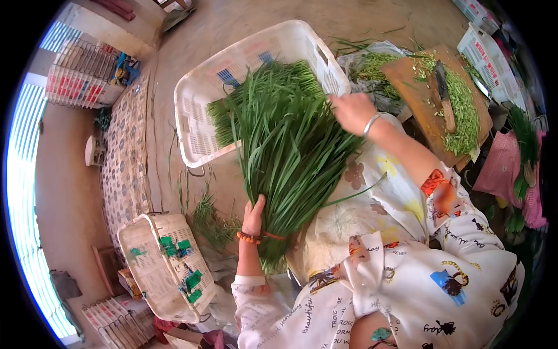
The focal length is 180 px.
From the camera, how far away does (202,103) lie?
879mm

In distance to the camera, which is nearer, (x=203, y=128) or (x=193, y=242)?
(x=203, y=128)

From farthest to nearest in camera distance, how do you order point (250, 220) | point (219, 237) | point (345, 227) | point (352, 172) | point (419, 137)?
point (219, 237) > point (419, 137) > point (352, 172) > point (250, 220) > point (345, 227)

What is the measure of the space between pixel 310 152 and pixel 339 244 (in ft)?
0.655

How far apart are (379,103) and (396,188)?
578mm

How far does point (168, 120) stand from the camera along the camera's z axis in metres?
1.188

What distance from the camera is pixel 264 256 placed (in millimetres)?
417

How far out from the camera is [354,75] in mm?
813

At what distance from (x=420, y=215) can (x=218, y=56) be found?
919 millimetres

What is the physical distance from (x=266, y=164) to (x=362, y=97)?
0.246m

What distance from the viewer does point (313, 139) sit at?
38.2 cm

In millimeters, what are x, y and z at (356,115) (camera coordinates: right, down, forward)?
(133, -109, 283)

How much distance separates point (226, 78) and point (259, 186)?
729mm

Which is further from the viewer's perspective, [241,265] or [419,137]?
[419,137]

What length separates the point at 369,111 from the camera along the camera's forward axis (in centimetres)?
28.0

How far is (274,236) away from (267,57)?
2.695ft

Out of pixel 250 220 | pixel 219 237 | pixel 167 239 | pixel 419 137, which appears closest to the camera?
pixel 250 220

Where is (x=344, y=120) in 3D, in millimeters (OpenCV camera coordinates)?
(119, -106, 310)

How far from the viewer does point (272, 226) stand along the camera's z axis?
0.403m

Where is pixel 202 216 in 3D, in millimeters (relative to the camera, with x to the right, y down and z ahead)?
(-514, 256, 1061)

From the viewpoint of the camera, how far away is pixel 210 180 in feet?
3.457

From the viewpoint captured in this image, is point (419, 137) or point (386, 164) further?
point (419, 137)

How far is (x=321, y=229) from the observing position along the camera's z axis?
15.57 inches
